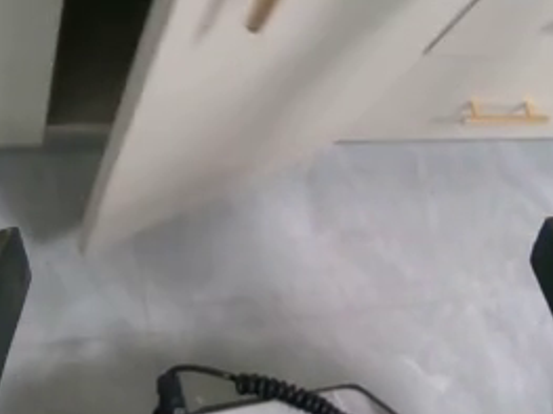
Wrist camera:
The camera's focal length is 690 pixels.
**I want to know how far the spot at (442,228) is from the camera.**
109.3 cm

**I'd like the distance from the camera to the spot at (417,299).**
102.7 cm

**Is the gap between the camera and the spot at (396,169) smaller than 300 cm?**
yes

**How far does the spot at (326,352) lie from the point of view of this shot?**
93.8 cm

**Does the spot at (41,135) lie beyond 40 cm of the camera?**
yes

